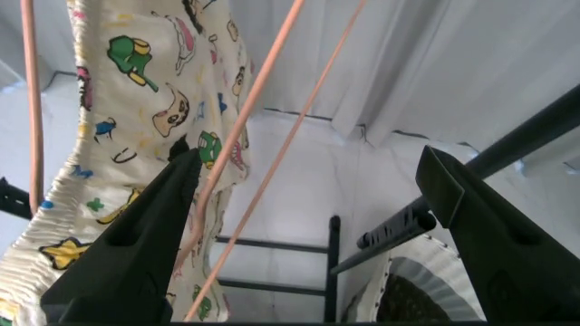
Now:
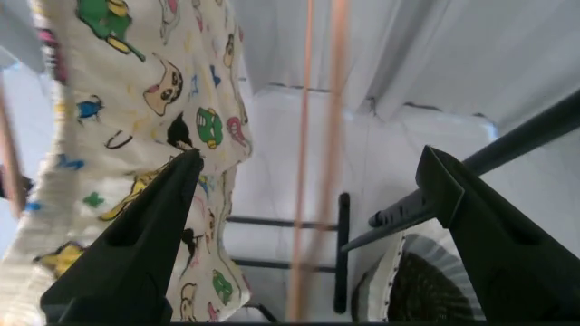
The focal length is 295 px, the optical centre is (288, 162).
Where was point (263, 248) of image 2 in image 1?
[253, 270]
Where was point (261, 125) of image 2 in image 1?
[255, 148]
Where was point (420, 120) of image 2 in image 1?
[409, 148]
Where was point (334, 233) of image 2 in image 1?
[324, 255]
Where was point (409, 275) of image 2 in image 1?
[397, 299]
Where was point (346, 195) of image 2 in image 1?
[337, 218]
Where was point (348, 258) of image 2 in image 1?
[337, 281]
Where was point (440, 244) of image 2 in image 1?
[427, 267]
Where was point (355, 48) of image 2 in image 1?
[347, 78]
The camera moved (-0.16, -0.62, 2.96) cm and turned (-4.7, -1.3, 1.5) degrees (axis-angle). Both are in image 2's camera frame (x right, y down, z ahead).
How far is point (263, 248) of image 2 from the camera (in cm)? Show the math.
Same point in image 1: (253, 270)
Lens distortion: small
With the camera's turn undone = (253, 270) rotated by (4.7, 1.3, -1.5) degrees = (263, 244)
Disparity in y = 244 - 248 = -4 px, too small to triangulate
Estimated depth ~ 102.7 cm
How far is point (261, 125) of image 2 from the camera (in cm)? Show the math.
Same point in image 1: (255, 148)
Lens distortion: small
With the camera's turn undone = (255, 148) rotated by (4.7, 1.3, -1.5) degrees = (261, 124)
Disparity in y = 124 - 125 = -1 px, too small to triangulate
Estimated depth ~ 119.4 cm
